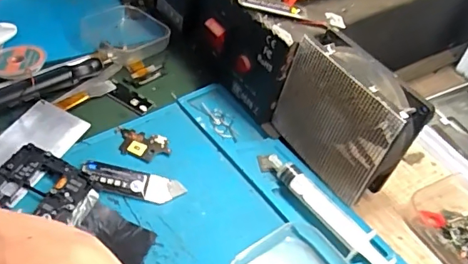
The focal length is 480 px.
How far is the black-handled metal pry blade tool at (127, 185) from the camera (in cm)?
30.5
